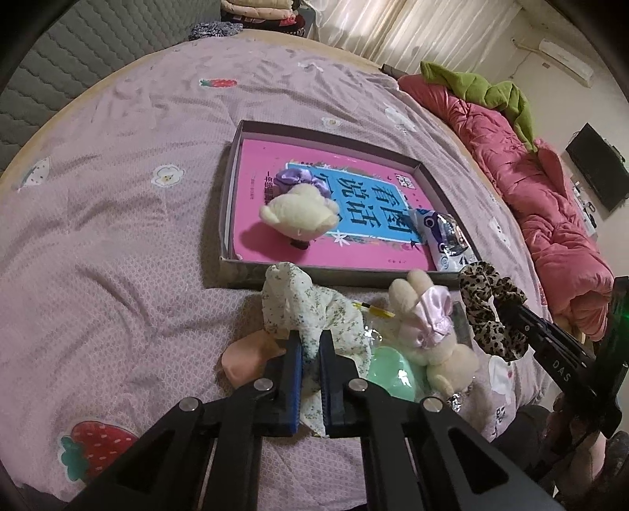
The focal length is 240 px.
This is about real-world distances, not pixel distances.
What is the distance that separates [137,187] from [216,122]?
0.165m

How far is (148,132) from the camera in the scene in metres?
0.225

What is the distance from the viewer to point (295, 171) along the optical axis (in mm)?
220

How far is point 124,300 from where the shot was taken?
0.453 ft

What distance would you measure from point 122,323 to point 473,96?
1280 millimetres

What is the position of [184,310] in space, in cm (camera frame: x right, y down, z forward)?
(-9.0, 2.5, 15.3)

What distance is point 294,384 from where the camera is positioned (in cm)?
7.9

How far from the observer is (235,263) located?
0.157 metres

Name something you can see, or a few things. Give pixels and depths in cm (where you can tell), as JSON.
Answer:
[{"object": "bedspread", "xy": [118, 220], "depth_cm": 17.1}, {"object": "pink-bowed plush bunny", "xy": [429, 334], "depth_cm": 15.4}, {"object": "mint pouch", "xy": [393, 370], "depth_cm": 14.7}, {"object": "floral scrunchie", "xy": [315, 311], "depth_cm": 13.3}, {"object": "purple-bowed plush", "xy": [299, 212], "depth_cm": 18.2}, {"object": "shallow box", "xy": [232, 197]}]

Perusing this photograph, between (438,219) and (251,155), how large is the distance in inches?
9.64

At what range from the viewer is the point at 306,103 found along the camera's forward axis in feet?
1.232

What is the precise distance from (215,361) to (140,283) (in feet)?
0.259

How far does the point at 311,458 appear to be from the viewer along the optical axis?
5.50 inches

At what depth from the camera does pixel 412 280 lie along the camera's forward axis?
17.7 cm

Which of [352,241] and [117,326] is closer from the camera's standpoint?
[117,326]

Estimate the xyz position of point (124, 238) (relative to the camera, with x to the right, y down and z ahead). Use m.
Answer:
(-0.168, -0.033, 0.166)

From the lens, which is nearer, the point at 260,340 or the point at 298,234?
the point at 260,340

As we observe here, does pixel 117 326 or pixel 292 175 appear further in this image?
pixel 292 175
